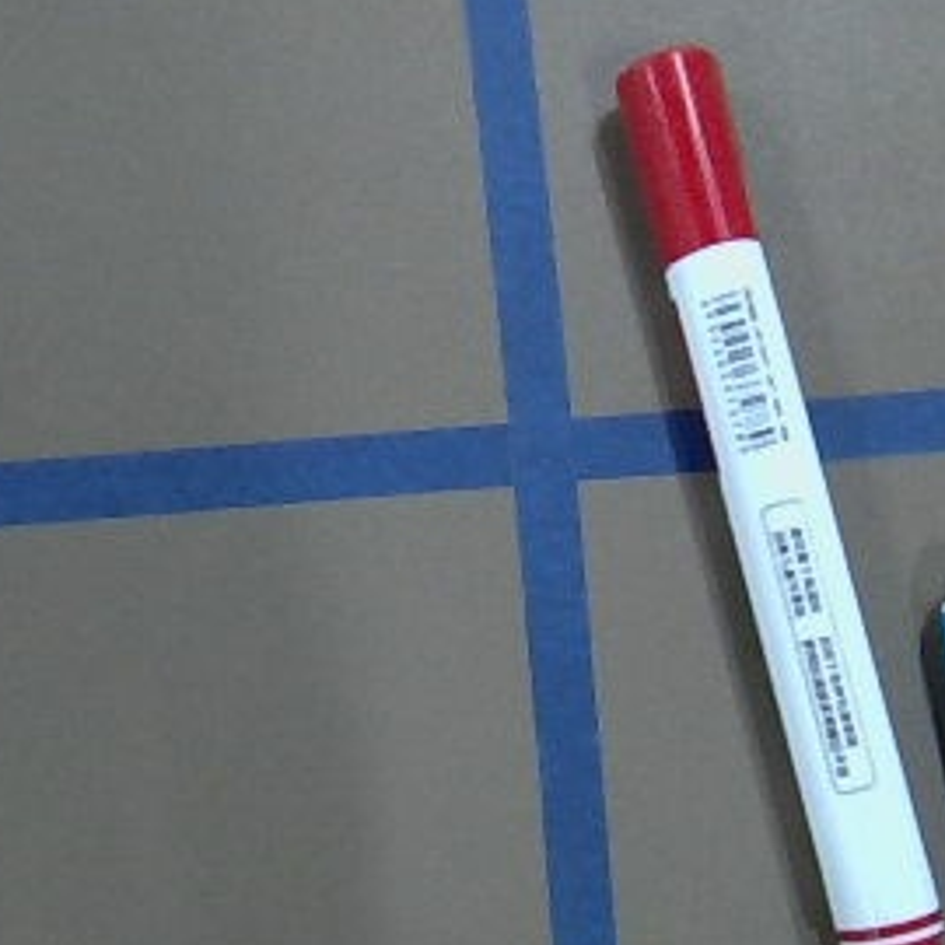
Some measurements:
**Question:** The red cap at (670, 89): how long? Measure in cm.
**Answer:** About 3 cm

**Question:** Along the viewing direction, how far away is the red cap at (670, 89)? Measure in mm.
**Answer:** About 242 mm

